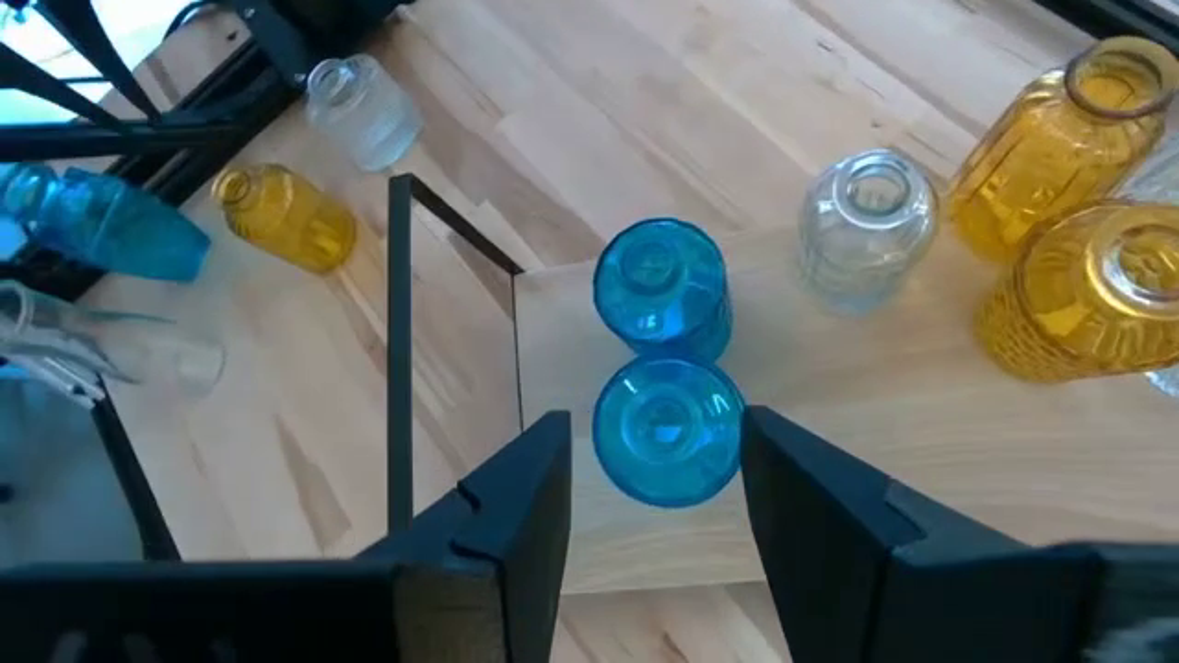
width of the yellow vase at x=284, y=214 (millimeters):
59
